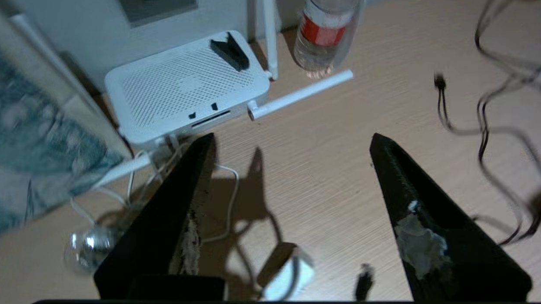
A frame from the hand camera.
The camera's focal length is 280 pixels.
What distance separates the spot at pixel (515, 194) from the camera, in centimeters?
It's 39.5 centimeters away.
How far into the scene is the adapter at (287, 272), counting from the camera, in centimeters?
That's 33.7 centimeters.
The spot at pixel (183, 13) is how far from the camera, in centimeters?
Its depth is about 37.5 centimeters.
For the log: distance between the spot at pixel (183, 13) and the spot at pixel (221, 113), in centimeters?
That's roughly 13.9 centimeters.
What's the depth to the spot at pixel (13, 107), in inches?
The camera is 8.7 inches from the spot at pixel (13, 107).
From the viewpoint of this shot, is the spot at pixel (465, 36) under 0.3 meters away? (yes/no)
no
